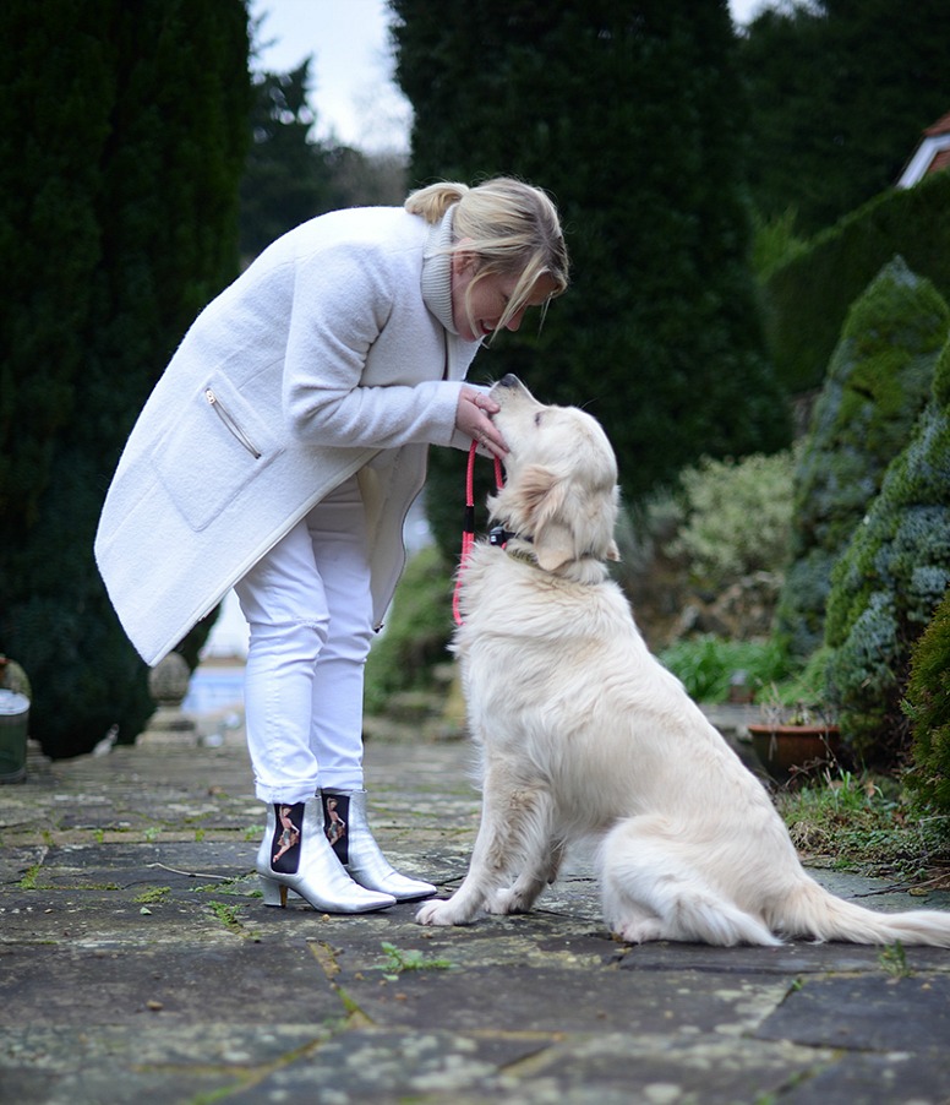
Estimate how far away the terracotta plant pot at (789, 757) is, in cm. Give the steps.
Edges: (751, 741), (840, 743)
Real size ≈ 33.9 cm
Size in pixels = √((840 − 751)² + (743 − 741)²) = 89 px
Focal length ≈ 1210 px
Distance from the camera = focal length × real size ÷ size in pixels = 1210 × 33.9 ÷ 89 = 460.9 cm
